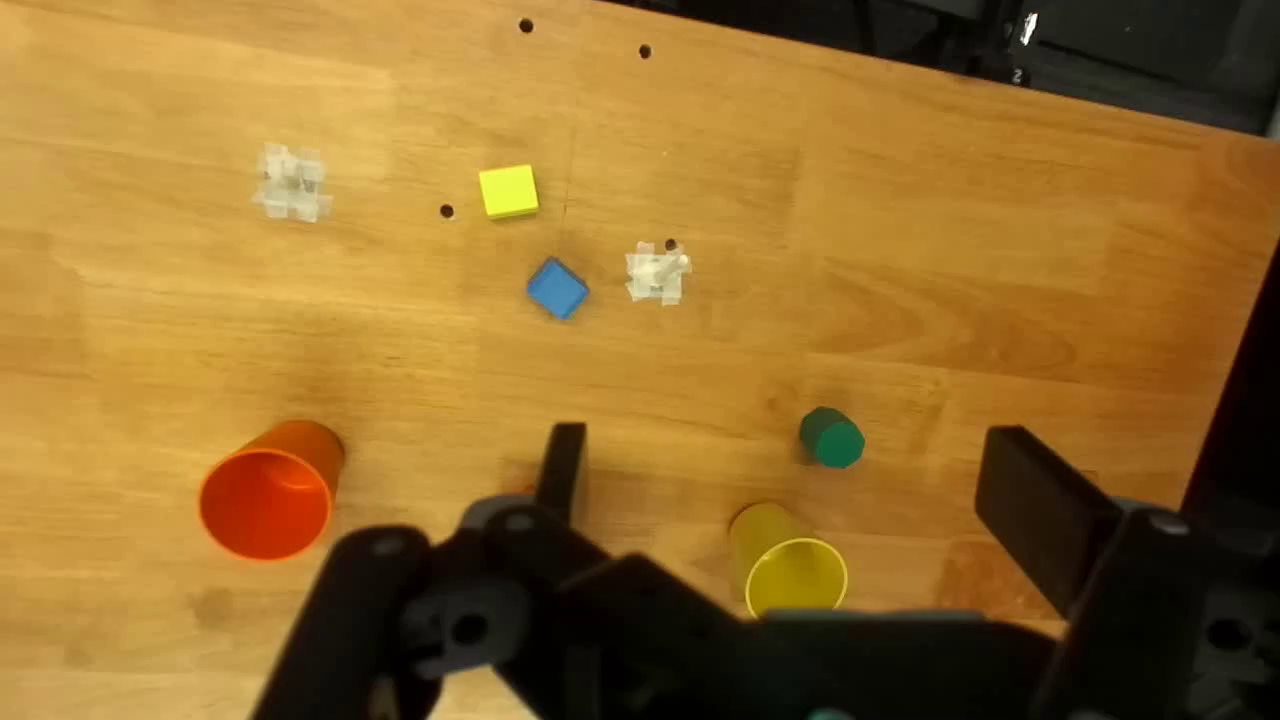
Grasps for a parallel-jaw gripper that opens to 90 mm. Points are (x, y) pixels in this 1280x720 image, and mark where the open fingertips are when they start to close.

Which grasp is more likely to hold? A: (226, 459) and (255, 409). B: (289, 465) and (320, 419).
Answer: B

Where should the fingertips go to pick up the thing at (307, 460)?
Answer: [[294, 470], [325, 420]]

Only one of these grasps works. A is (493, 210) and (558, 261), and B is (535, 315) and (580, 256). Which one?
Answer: B

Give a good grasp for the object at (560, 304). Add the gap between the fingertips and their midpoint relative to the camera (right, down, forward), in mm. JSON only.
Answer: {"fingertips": [[526, 261], [588, 311]], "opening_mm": 57, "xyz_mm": [-60, -55, 525]}

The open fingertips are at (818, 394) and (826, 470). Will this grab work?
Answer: Yes

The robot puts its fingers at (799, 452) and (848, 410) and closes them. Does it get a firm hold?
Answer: Yes

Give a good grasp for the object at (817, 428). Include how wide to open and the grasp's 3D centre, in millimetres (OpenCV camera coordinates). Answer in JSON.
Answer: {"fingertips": [[798, 459], [851, 404]], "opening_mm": 61, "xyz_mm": [145, 55, 583]}

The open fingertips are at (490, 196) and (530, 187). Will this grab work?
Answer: No

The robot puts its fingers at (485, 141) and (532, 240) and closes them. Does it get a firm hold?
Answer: Yes

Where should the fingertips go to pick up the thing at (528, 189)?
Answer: [[470, 199], [549, 184]]

